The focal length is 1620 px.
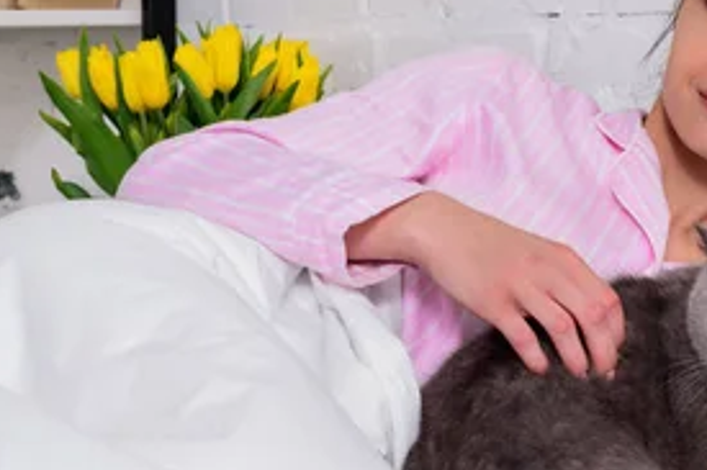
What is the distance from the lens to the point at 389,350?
130cm

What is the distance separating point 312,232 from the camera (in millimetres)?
1322

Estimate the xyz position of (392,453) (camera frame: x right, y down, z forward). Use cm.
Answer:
(3, 17, 127)

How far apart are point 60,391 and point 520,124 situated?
0.65 metres

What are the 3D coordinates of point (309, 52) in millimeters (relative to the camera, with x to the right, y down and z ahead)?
(-60, -251, 2244)

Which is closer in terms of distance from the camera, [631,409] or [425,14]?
[631,409]

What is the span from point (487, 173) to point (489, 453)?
40 centimetres

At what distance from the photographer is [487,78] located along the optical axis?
156cm

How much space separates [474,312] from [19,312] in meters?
0.39

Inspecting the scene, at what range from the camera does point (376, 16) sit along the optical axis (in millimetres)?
2211

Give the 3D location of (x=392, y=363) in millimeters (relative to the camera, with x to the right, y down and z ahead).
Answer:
(31, 103, 1296)

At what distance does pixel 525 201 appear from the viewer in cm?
151

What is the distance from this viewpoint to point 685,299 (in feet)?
4.54

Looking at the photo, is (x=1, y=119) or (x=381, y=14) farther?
(x=1, y=119)

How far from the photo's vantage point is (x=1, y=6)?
92.8 inches

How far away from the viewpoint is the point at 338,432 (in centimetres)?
98

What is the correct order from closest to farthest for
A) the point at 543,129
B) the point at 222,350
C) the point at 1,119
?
the point at 222,350
the point at 543,129
the point at 1,119

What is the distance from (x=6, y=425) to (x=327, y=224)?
1.58 ft

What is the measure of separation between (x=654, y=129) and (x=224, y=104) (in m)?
0.61

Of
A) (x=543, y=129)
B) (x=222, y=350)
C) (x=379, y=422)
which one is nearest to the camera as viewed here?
(x=222, y=350)

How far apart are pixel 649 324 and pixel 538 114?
11.6 inches

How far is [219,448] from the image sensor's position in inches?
35.7

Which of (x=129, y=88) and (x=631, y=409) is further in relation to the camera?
(x=129, y=88)
